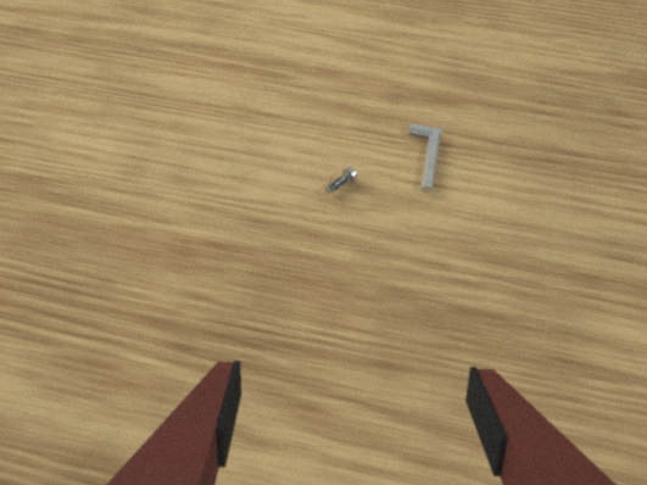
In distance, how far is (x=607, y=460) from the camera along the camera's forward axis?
27.5 cm

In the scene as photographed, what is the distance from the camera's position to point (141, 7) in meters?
0.451

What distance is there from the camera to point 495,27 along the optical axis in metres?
0.465

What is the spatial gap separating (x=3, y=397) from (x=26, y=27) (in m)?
0.312

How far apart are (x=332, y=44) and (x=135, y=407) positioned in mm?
316

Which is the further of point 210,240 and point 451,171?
point 451,171

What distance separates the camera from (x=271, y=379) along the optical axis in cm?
28.4

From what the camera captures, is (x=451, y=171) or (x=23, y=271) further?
(x=451, y=171)

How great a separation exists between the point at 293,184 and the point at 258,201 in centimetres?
2.7

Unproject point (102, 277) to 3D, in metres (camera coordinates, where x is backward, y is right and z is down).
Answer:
(-0.309, -0.129, 0.020)

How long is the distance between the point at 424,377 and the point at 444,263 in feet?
0.241

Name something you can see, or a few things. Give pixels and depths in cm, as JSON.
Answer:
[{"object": "hex key", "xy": [430, 154], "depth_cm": 36.9}, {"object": "bolt", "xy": [342, 179], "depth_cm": 35.0}]

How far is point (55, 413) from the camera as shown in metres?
0.266

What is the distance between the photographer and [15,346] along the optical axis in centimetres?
28.3

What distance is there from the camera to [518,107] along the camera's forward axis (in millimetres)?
411

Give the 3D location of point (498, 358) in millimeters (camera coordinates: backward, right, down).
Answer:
(-299, 95, 63)

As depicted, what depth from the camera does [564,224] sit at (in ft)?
1.157
